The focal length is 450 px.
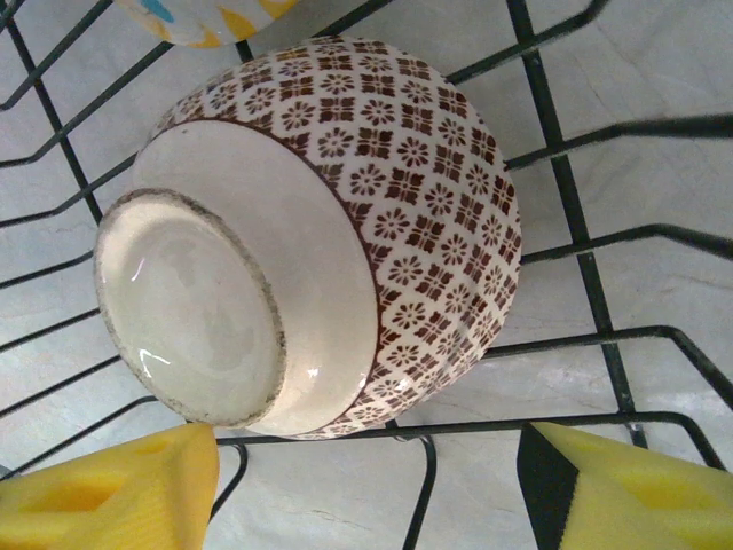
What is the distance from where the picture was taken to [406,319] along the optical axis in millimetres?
90

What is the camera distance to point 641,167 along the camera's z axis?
124mm

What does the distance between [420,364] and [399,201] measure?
3.5cm

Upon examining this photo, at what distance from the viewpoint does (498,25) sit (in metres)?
0.129

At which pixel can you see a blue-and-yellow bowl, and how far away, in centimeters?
(207,17), 12.3 centimeters

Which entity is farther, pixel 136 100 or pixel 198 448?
pixel 136 100

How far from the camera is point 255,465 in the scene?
24.0 centimetres

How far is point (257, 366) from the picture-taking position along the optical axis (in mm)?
85

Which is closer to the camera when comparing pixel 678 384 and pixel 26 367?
pixel 678 384

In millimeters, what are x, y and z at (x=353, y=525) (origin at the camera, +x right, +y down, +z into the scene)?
(-4, 123, 221)

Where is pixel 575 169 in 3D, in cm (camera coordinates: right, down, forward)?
(6.3, -3.2, 13.1)

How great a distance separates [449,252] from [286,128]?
0.040 m

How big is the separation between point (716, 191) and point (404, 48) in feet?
0.320

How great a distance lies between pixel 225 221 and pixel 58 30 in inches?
7.93

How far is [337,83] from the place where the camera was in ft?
0.305

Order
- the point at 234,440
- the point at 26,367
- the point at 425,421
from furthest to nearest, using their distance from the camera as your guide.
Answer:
the point at 26,367, the point at 234,440, the point at 425,421

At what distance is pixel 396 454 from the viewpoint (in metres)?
0.194

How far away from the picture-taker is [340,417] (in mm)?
96
